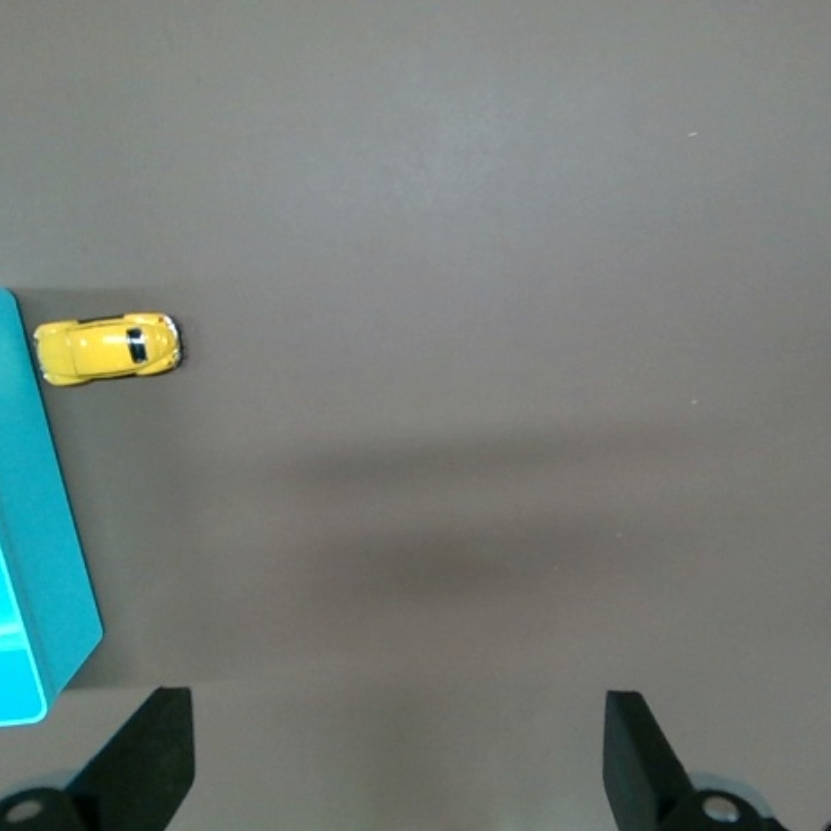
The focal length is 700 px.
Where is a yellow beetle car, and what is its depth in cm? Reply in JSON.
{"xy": [78, 351], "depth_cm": 51.3}
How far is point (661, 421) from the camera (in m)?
0.55
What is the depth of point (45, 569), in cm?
52.6
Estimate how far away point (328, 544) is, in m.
0.57
